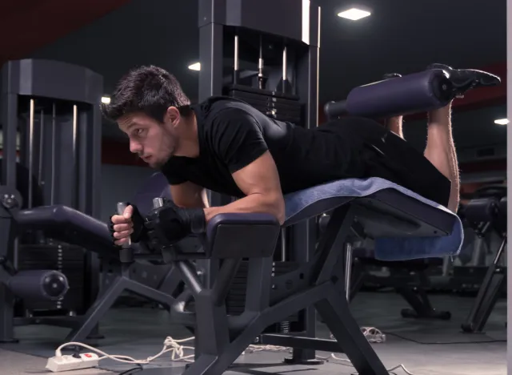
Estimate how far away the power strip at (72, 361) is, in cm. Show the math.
Endpoints: (46, 365), (99, 358)
Real size ≈ 18.6 cm
Size in the image = √((99 - 46)² + (365 - 358)²) = 53 px
Focal length ≈ 690 px
Depth = focal length · real size / size in the image = 690 · 18.6 / 53 = 242.2 cm
